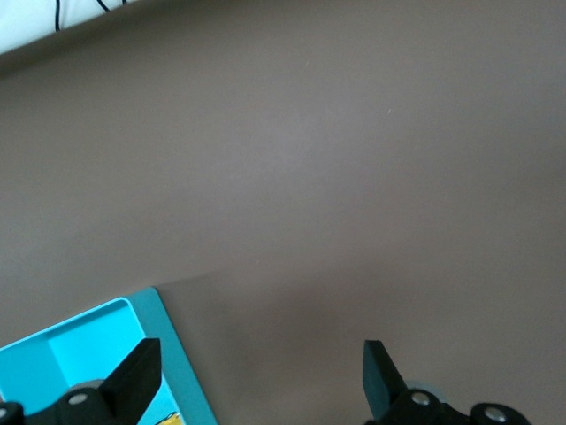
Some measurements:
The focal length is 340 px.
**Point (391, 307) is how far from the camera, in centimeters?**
57.0 centimetres.

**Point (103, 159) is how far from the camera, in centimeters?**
57.9 centimetres.

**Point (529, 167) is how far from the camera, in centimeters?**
54.4 centimetres.

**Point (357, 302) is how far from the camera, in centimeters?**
57.2 centimetres.

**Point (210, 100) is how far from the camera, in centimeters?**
56.3 centimetres.

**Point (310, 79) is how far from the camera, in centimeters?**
55.2 centimetres.

